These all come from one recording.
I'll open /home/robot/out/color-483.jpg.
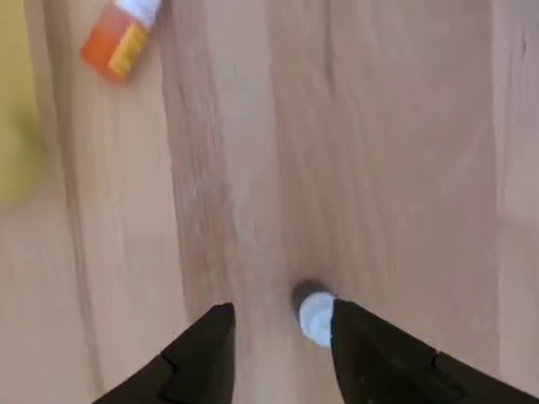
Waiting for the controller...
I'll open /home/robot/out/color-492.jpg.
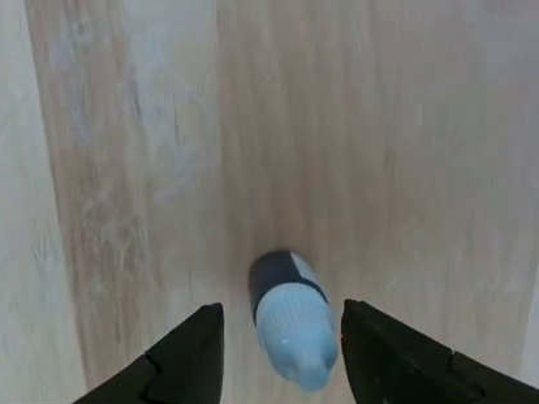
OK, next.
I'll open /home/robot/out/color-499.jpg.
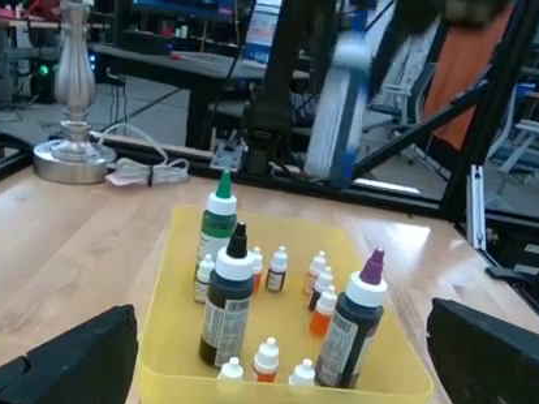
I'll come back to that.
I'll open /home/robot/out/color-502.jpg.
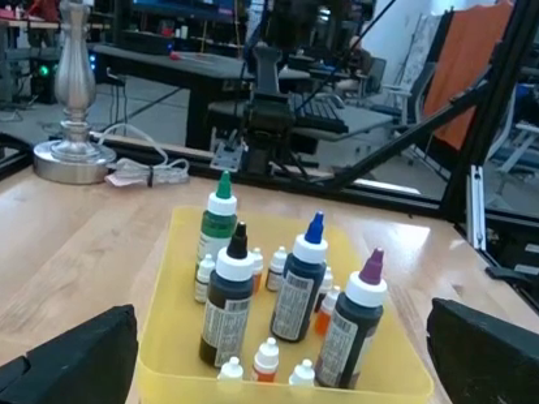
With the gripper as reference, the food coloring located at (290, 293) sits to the right.
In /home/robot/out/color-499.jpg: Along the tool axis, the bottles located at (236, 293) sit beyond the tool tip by 6.8 inches.
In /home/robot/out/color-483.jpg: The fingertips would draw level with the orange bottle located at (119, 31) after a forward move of 3.4 inches.
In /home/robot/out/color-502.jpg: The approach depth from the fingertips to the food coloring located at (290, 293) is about 8.8 inches.
